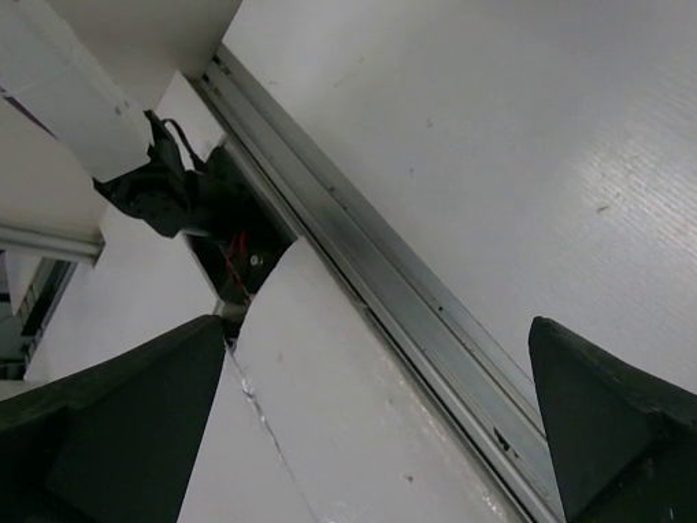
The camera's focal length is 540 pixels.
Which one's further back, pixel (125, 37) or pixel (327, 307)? Pixel (125, 37)
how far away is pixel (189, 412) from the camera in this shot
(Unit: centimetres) 12.9 cm
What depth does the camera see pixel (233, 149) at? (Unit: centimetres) 62.2 cm
